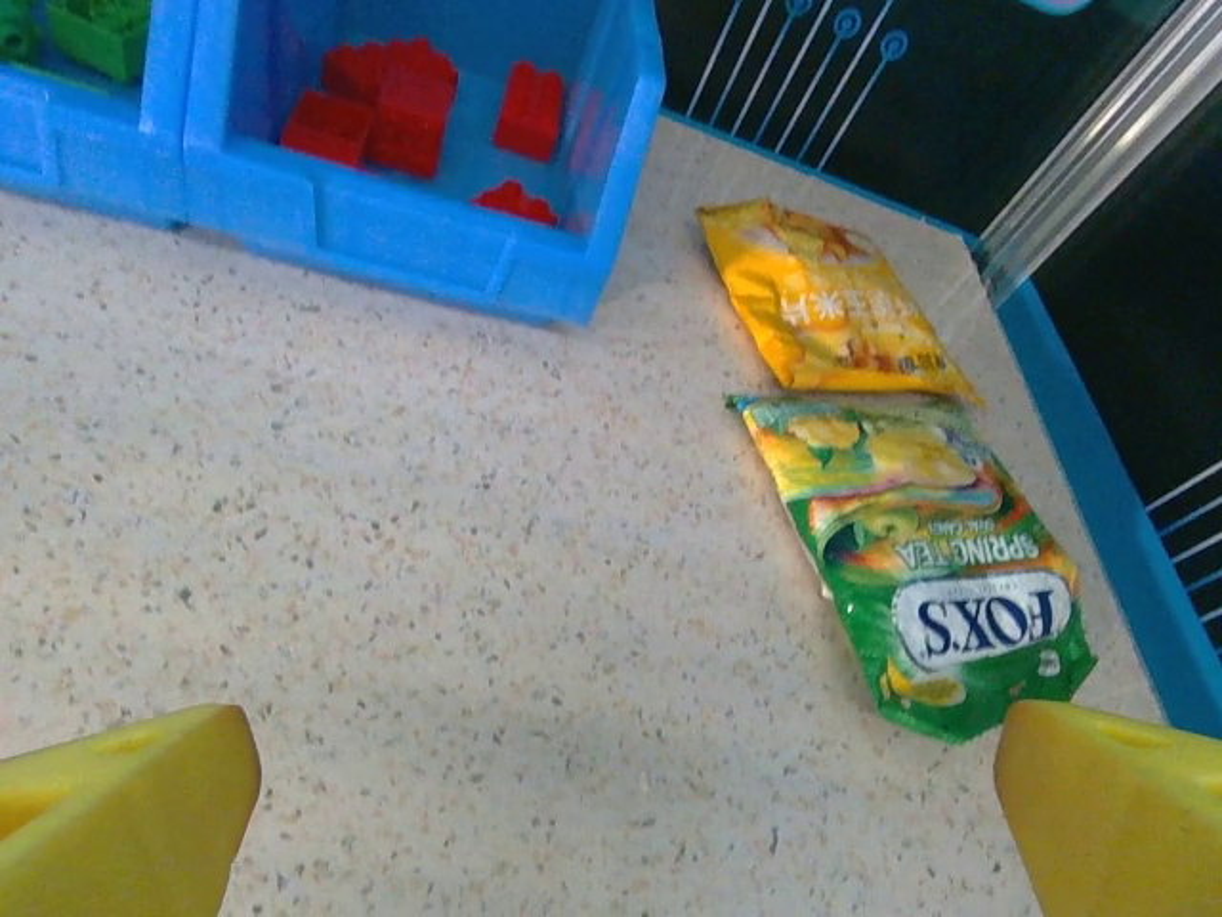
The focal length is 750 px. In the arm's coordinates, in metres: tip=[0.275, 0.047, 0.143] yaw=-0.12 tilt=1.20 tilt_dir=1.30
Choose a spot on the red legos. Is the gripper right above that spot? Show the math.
Red legos: pixel (403, 106)
Going straight down, the gripper lands: below the picture
Error right in the picture ≈ -0.073 m
Error up in the picture ≈ 0.314 m
Picture right, in the arm's axes = (cos(yaw), sin(yaw)) = (cos(-0.12), sin(-0.12)) = (0.993, -0.120)
Picture up, in the arm's axes = (-sin(yaw), cos(yaw)) = (0.120, 0.993)
Move = error right · picture right + error up · picture up = -0.073 · (0.993, -0.120) + 0.314 · (0.120, 0.993) = (-0.035, 0.321) m
Target = tip + move = (0.275, 0.047) + (-0.035, 0.321) = (0.240, 0.368) m
Length of the move = √((-0.035)² + 0.321²) = 0.323 m
Lined up (within 0.02 m)? 0.323 ≥ 0.02, so no
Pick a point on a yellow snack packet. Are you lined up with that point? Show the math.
Yellow snack packet: pixel (831, 295)
Going straight down, the gripper lands: below the picture
Error right in the picture ≈ 0.155 m
Error up in the picture ≈ 0.291 m
Picture right, in the arm's axes = (cos(yaw), sin(yaw)) = (cos(-0.12), sin(-0.12)) = (0.993, -0.120)
Picture up, in the arm's axes = (-sin(yaw), cos(yaw)) = (0.120, 0.993)
Move = error right · picture right + error up · picture up = 0.155 · (0.993, -0.120) + 0.291 · (0.120, 0.993) = (0.189, 0.270) m
Target = tip + move = (0.275, 0.047) + (0.189, 0.270) = (0.464, 0.317) m
Length of the move = √(0.189² + 0.270²) = 0.330 m
Lined up (within 0.02 m)? 0.330 ≥ 0.02, so no
